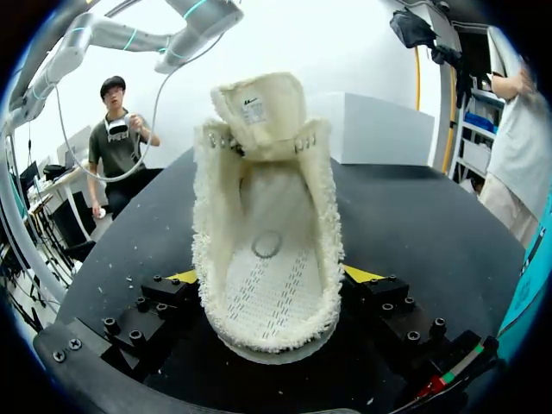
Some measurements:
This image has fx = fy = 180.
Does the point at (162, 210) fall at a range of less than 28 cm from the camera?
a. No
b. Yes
b
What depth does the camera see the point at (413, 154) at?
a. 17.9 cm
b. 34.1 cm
b
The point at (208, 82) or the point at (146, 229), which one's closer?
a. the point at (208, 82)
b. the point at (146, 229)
b
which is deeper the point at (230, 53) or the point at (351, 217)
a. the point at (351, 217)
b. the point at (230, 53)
b
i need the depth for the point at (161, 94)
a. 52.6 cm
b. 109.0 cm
b
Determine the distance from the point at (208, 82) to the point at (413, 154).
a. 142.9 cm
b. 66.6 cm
a
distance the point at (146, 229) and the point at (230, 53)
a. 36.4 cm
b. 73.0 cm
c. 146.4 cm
c
